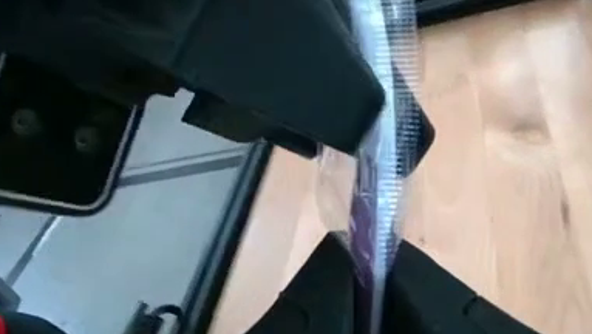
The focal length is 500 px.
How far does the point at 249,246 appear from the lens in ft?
1.248

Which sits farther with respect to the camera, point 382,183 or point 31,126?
point 31,126

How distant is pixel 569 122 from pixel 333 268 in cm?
32.3

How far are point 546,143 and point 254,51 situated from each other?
0.308 metres

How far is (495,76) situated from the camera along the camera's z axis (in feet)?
1.362

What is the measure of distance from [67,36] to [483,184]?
0.966 ft

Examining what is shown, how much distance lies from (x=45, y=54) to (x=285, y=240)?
286 mm

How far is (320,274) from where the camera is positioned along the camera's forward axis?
3.24 inches

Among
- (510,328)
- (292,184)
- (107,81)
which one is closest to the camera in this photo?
(510,328)

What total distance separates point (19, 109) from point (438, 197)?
0.280m

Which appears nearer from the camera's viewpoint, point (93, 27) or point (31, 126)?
point (93, 27)

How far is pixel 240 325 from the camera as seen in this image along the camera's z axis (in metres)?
0.328

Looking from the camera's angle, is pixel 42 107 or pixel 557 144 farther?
pixel 557 144

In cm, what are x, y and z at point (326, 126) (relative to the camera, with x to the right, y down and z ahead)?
(0.6, -0.7, 9.0)

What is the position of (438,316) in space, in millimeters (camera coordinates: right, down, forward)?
(20, 21, 68)

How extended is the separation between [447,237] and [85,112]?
24.8 centimetres

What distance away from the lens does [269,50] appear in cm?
8.8

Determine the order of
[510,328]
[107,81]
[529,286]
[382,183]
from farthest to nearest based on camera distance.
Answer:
[529,286] > [107,81] > [382,183] > [510,328]

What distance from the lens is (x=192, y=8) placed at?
0.088 m

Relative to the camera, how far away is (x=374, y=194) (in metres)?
0.087

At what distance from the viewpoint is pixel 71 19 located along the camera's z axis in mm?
94

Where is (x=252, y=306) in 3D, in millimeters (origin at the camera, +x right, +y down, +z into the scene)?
(-28, 93, 336)

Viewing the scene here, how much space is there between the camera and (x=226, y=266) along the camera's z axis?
0.379 metres
